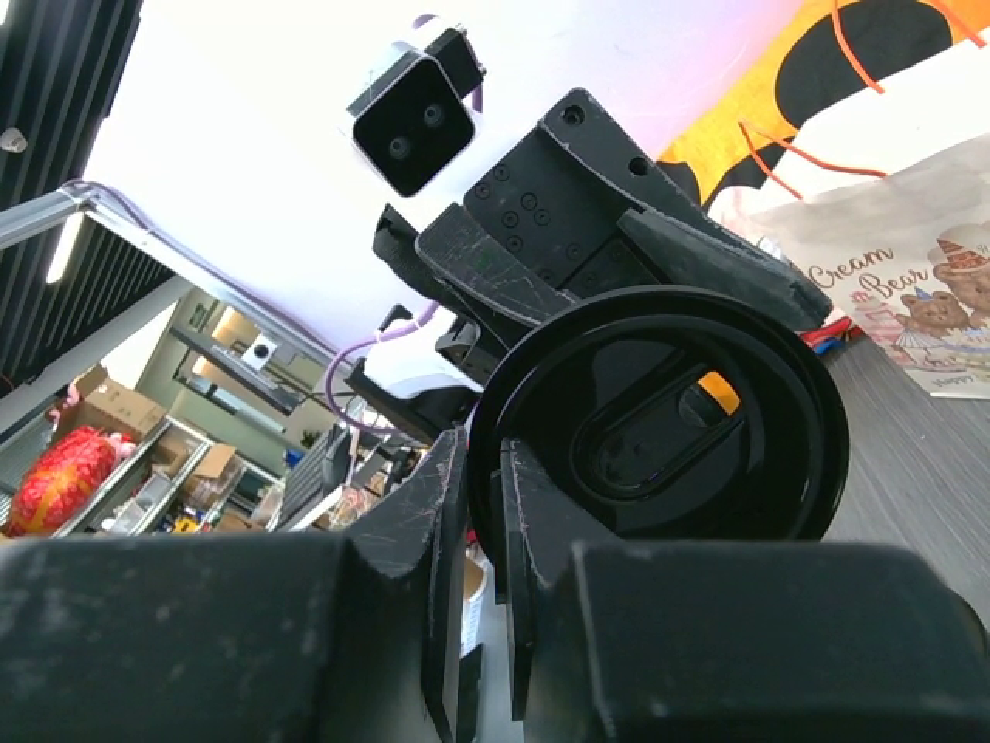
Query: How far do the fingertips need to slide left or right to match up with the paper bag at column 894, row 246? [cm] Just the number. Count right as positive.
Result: 30.0
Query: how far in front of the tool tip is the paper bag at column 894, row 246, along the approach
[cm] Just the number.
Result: 27.9
